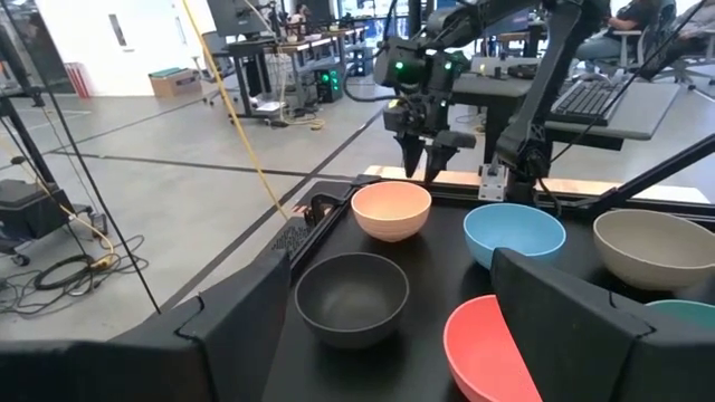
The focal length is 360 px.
How far is the bowl at x=353, y=289 from the end of the gripper fingers?
0.441 m in a straight line.
